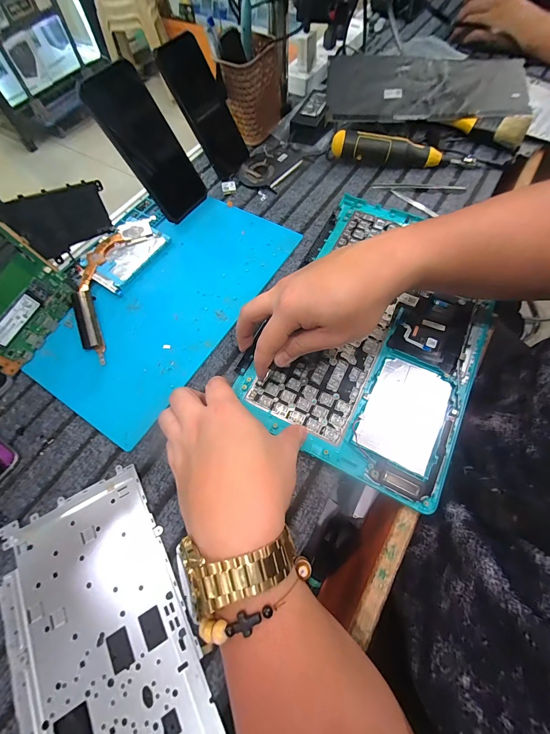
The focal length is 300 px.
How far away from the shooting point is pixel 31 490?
0.964 ft

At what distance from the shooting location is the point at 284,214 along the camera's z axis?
44.3cm

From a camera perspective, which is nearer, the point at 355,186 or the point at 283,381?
the point at 283,381

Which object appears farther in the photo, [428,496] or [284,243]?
[284,243]

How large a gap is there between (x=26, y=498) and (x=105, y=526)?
0.090 m

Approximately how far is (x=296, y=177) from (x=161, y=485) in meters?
0.470

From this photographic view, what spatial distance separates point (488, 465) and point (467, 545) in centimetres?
7.7

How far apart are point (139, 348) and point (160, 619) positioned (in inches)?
10.28

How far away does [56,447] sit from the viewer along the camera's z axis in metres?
0.311

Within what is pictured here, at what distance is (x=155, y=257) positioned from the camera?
0.407 m

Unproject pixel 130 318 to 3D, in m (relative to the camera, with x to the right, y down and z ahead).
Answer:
(-0.177, -0.059, 0.368)

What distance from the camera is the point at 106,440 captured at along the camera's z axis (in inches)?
12.30

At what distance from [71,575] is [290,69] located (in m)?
0.808

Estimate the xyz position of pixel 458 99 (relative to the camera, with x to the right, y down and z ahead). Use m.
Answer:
(0.295, -0.430, 0.482)

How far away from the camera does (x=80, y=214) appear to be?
383 mm

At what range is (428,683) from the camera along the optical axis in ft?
0.676

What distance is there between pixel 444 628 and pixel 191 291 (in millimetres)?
405

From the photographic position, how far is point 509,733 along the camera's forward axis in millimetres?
159

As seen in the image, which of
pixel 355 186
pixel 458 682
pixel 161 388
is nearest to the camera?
pixel 458 682

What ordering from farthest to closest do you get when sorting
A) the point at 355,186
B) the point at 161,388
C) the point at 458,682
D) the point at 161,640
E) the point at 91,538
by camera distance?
the point at 355,186 → the point at 161,388 → the point at 91,538 → the point at 161,640 → the point at 458,682

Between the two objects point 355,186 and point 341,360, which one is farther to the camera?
point 355,186

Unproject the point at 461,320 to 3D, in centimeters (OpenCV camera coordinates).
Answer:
(21.6, -5.3, 34.7)

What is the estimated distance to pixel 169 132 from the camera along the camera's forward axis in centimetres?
40.1
